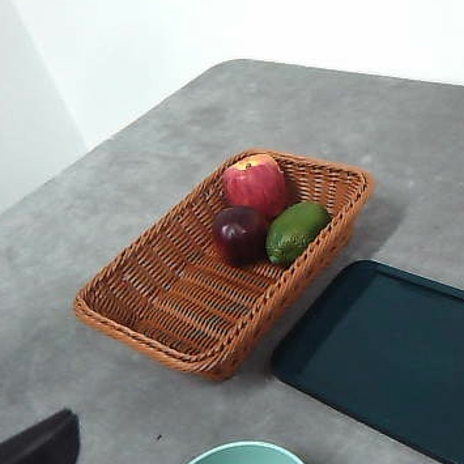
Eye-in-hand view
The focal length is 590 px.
**In the robot's view, is the red fruit at pixel column 239, row 229 narrower than 10 cm?**
yes

**Using the wrist camera's axes, express the position of the red fruit at pixel column 239, row 229 relative to the red apple at pixel column 254, row 183 as left/right, up/down and forward/back distances.**
left 1.2 cm, down 5.2 cm and back 3.3 cm

